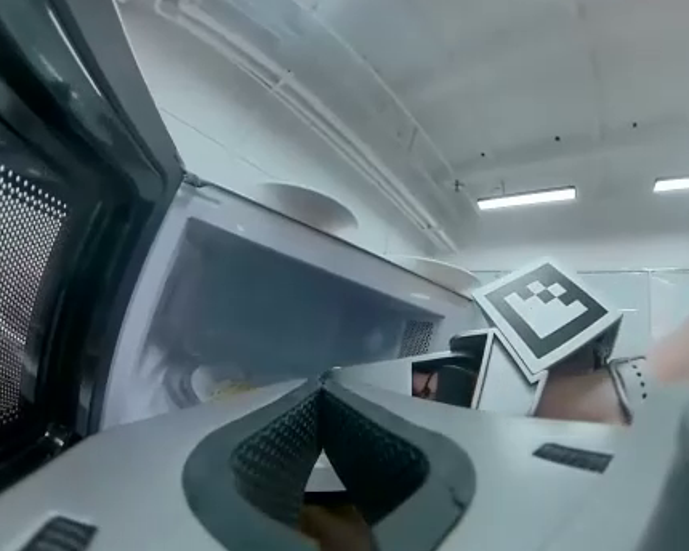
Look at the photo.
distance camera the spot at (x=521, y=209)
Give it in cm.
approximately 336 cm
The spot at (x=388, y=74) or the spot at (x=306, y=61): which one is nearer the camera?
the spot at (x=306, y=61)
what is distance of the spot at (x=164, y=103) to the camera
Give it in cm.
approximately 142 cm
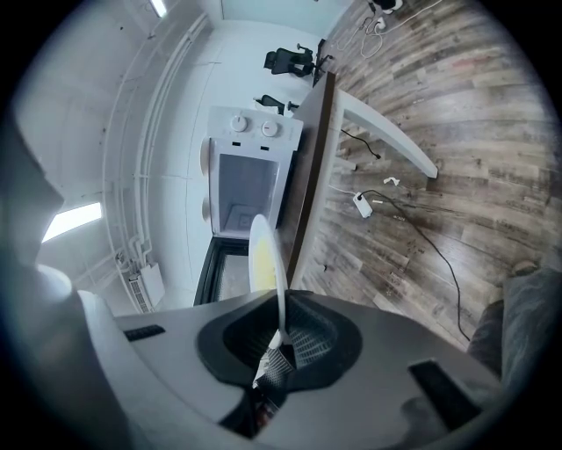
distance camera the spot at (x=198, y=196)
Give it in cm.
approximately 210 cm
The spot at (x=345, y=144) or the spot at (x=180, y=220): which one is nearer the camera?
the spot at (x=345, y=144)
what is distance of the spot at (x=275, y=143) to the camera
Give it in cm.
approximately 31 cm
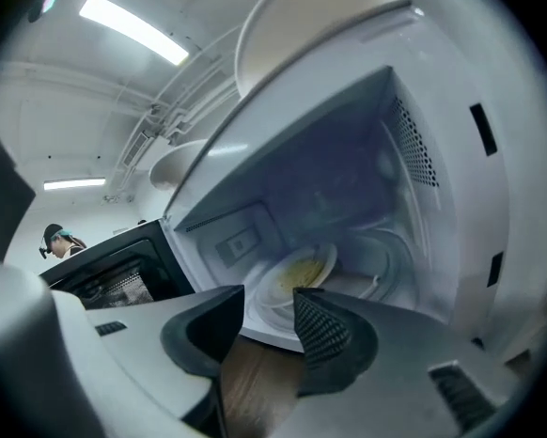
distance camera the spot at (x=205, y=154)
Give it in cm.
approximately 10 cm
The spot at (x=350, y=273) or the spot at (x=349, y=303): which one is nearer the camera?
the spot at (x=349, y=303)
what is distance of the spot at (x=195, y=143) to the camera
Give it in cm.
approximately 10 cm
